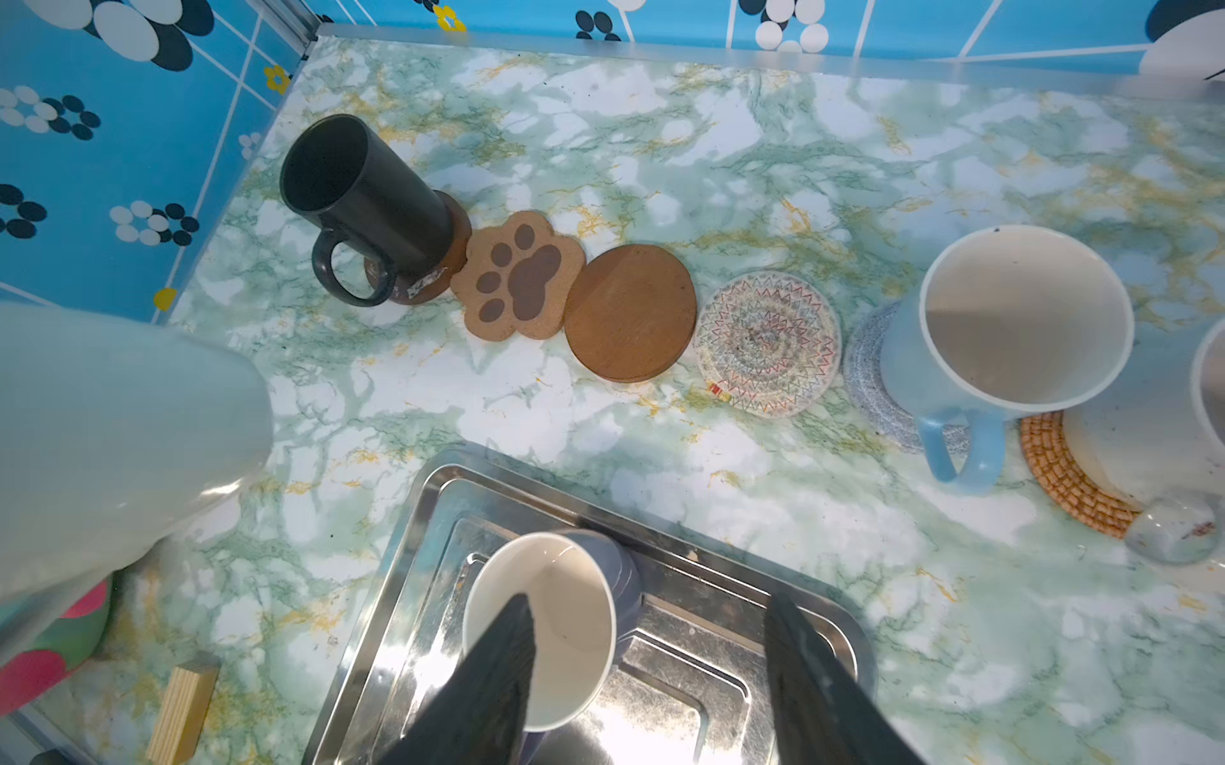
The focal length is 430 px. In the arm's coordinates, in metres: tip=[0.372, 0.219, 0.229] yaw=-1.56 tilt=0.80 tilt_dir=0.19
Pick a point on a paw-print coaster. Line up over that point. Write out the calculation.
Paw-print coaster: pixel (517, 277)
Going straight down, the gripper lands at: (692, 555)
Error right in the image ≈ -0.148 m
Error up in the image ≈ 0.214 m
Image right, in the arm's axes = (cos(yaw), sin(yaw)) = (cos(-1.56), sin(-1.56)) = (0.011, -1.000)
Image up, in the arm's axes = (-sin(yaw), cos(yaw)) = (1.000, 0.011)
Move = error right * image right + error up * image up = -0.148 * (0.011, -1.000) + 0.214 * (1.000, 0.011) = (0.212, 0.150) m
Goal = tip + move = (0.372, 0.219) + (0.212, 0.150) = (0.584, 0.369) m
Length of the move = sqrt(0.212^2 + 0.150^2) = 0.260 m
Already lined up (within 0.02 m)? 0.260 >= 0.02, so no
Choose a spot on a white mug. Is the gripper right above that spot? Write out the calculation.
White mug: pixel (1120, 426)
Going straight down, the gripper lands at: (692, 555)
Error right in the image ≈ 0.220 m
Error up in the image ≈ 0.064 m
Image right, in the arm's axes = (cos(yaw), sin(yaw)) = (cos(-1.56), sin(-1.56)) = (0.011, -1.000)
Image up, in the arm's axes = (-sin(yaw), cos(yaw)) = (1.000, 0.011)
Move = error right * image right + error up * image up = 0.220 * (0.011, -1.000) + 0.064 * (1.000, 0.011) = (0.066, -0.219) m
Goal = tip + move = (0.372, 0.219) + (0.066, -0.219) = (0.438, 0.000) m
Length of the move = sqrt(0.066^2 + (-0.219)^2) = 0.229 m
Lined up (within 0.02 m)? 0.229 >= 0.02, so no
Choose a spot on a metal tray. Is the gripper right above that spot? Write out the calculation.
Metal tray: pixel (678, 707)
Going straight down, the gripper lands at: (692, 555)
Error right in the image ≈ -0.013 m
Error up in the image ≈ -0.086 m
Image right, in the arm's axes = (cos(yaw), sin(yaw)) = (cos(-1.56), sin(-1.56)) = (0.011, -1.000)
Image up, in the arm's axes = (-sin(yaw), cos(yaw)) = (1.000, 0.011)
Move = error right * image right + error up * image up = -0.013 * (0.011, -1.000) + (-0.086) * (1.000, 0.011) = (-0.086, 0.012) m
Goal = tip + move = (0.372, 0.219) + (-0.086, 0.012) = (0.286, 0.231) m
Length of the move = sqrt((-0.086)^2 + 0.012^2) = 0.087 m
Lined up (within 0.02 m)? 0.087 >= 0.02, so no
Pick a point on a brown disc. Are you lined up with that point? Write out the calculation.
Brown disc: pixel (631, 304)
Going straight down, the gripper lands at: (692, 555)
Error right in the image ≈ -0.042 m
Error up in the image ≈ 0.176 m
Image right, in the arm's axes = (cos(yaw), sin(yaw)) = (cos(-1.56), sin(-1.56)) = (0.011, -1.000)
Image up, in the arm's axes = (-sin(yaw), cos(yaw)) = (1.000, 0.011)
Move = error right * image right + error up * image up = -0.042 * (0.011, -1.000) + 0.176 * (1.000, 0.011) = (0.176, 0.044) m
Goal = tip + move = (0.372, 0.219) + (0.176, 0.044) = (0.548, 0.263) m
Length of the move = sqrt(0.176^2 + 0.044^2) = 0.181 m
Lined up (within 0.02 m)? 0.181 >= 0.02, so no
